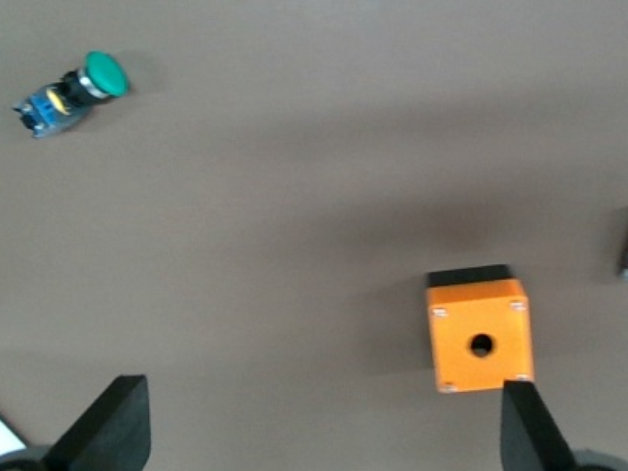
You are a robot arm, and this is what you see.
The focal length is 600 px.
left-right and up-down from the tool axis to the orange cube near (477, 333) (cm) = 9.6 to the right / 9.5 down
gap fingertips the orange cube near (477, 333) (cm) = 31.9
